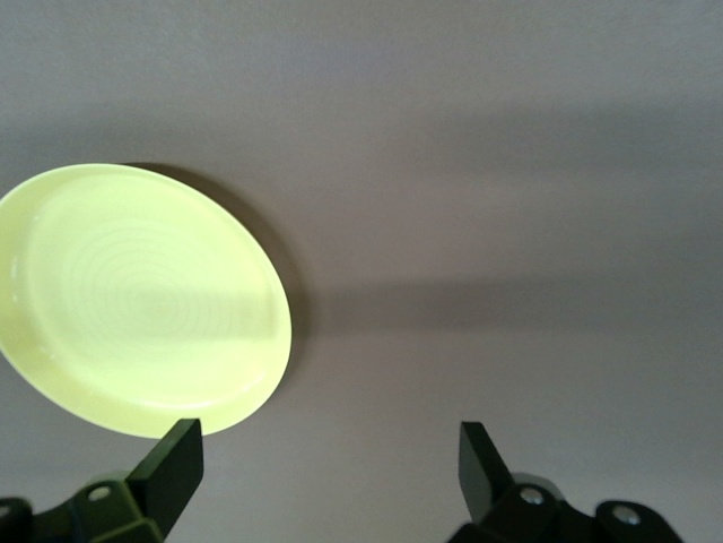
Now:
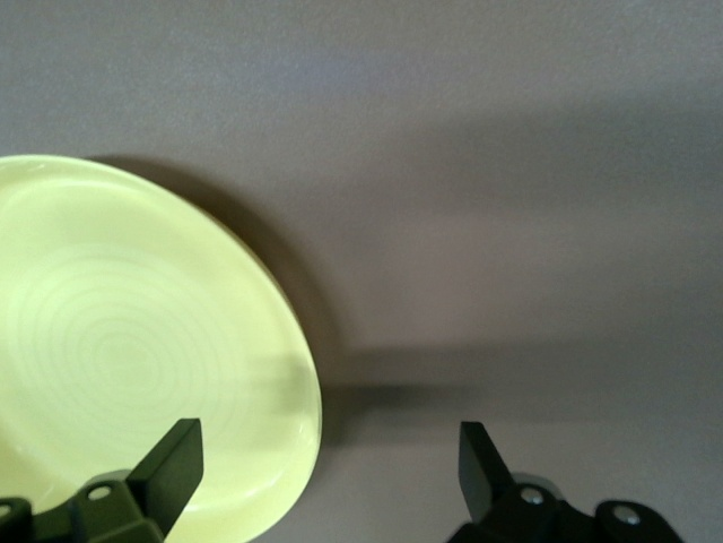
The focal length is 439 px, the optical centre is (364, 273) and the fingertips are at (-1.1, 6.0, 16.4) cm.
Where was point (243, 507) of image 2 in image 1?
[235, 400]
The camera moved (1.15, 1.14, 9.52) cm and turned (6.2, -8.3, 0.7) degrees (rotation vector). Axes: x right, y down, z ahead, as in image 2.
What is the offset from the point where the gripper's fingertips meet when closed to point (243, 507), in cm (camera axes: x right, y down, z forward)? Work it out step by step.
Match in image 1: (235, 400)
Lens distortion: small
Corrected for the turn = (235, 400) rotated by (-6.2, 8.3, -0.7) degrees = (300, 450)
Disparity in x = 300 - 243 = 57 px
Pixels from centre = 300 - 364 = -64 px
Depth = (focal length * move right - pixels from centre * move ahead) / disparity = (439 * 1.15 - (-64) * 9.52) / 57 = (504.85 - (-609.28)) / 57 = 1114.13 / 57 = 19.5 cm
Right of the camera = (x - centre x) * depth / focal length = (243 - 364) * 19.5 / 439 = -5.4 cm
Down from the camera = (y - centre y) * depth / focal length = (507 - 273) * 19.5 / 439 = 10.4 cm
Offset = (right, down, depth) - fingertips = (-5.4, 10.4, 19.5) - (-1.1, 6.0, 16.4) = (-4.3, 4.4, 3.1) cm
Between the fingers? no
